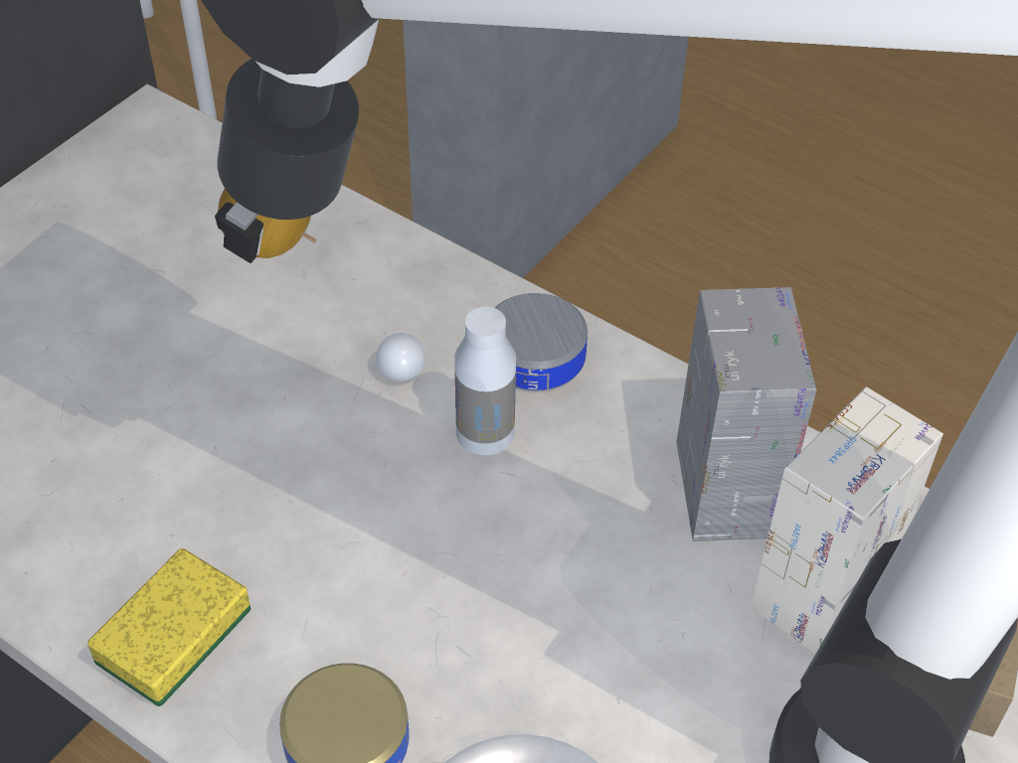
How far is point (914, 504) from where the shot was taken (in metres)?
1.050

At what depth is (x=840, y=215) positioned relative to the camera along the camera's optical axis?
103.30 inches

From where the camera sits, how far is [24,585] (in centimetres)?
111.1

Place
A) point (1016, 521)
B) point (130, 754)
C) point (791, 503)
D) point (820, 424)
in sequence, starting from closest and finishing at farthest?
point (1016, 521), point (791, 503), point (130, 754), point (820, 424)

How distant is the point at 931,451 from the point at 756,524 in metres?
0.172

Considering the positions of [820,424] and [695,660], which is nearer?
[695,660]

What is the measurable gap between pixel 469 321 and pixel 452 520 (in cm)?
15.6

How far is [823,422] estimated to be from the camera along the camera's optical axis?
2.317 m

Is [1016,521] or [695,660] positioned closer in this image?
[1016,521]

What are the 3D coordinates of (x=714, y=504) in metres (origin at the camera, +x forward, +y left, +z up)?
(1.108, -0.150, -0.090)

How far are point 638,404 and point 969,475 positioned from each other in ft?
1.679

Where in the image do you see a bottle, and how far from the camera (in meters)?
(485, 383), 1.131 meters

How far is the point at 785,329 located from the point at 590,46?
1356mm

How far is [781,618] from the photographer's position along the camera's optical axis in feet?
3.558

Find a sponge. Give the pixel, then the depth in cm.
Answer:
[169,626], 105.7 cm

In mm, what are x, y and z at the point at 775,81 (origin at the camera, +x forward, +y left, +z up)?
(2864, -505, 567)

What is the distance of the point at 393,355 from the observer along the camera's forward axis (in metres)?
1.217

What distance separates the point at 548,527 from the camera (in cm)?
115.1

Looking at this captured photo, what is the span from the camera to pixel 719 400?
1019mm
